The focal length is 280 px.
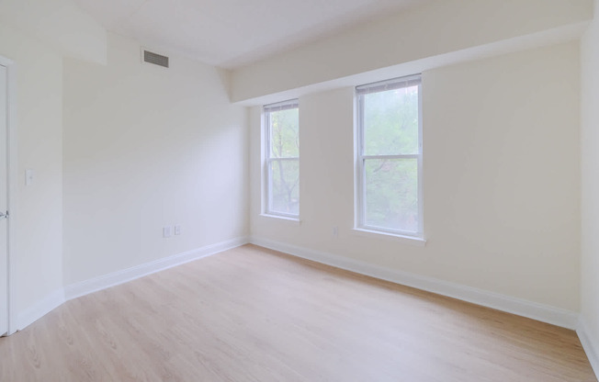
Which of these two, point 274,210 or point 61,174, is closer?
point 61,174

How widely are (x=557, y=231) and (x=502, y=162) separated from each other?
2.30 feet

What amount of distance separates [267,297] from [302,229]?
1.45 metres

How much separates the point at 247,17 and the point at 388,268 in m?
3.11

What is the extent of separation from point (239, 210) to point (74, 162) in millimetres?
2340

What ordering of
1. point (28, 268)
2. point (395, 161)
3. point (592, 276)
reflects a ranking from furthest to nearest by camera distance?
point (395, 161)
point (28, 268)
point (592, 276)

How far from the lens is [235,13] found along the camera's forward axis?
9.02ft

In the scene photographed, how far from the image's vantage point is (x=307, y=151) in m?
4.02

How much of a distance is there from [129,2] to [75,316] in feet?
9.38

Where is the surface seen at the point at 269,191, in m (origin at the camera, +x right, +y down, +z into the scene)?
(-0.50, 0.01, 4.73)

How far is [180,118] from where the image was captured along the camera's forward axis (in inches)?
148

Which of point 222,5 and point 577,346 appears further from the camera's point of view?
point 222,5

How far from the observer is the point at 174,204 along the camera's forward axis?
3.77m

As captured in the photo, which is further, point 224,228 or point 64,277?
point 224,228

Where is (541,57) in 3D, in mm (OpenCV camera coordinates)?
(2030, -1121, 2352)

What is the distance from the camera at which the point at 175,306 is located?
2.67 meters

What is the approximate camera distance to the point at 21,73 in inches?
89.5

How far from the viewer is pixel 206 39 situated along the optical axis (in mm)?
3287

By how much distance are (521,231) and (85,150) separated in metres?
4.28

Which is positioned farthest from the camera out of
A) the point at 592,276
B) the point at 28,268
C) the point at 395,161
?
the point at 395,161

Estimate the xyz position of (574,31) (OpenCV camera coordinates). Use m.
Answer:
(2.07, -1.20, 2.11)

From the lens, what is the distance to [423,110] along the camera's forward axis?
296 centimetres

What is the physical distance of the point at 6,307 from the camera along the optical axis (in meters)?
2.16
